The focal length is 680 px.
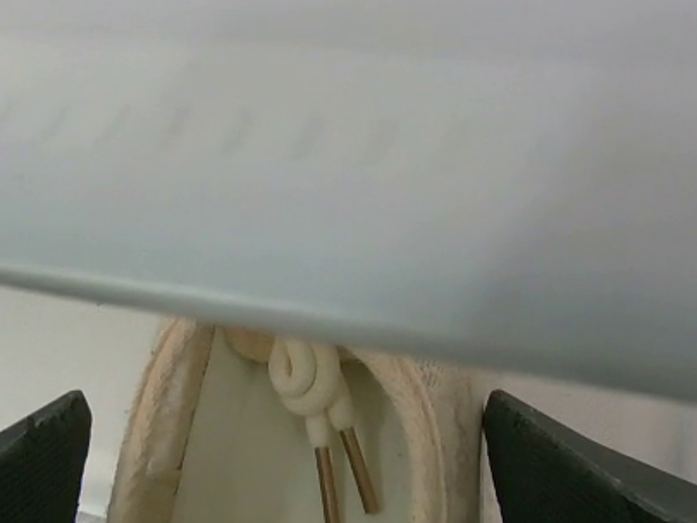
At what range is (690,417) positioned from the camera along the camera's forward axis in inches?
7.23

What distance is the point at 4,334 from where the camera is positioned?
0.733 feet

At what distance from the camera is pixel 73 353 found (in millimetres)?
217

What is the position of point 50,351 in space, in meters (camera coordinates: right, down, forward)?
(-0.101, 0.030, 0.218)

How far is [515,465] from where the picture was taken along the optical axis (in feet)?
0.424

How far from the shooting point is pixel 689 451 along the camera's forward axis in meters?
0.180

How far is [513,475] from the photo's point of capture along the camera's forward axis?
0.427 ft

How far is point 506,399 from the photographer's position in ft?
0.462

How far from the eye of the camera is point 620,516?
89 millimetres

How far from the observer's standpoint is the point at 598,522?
9.6 cm
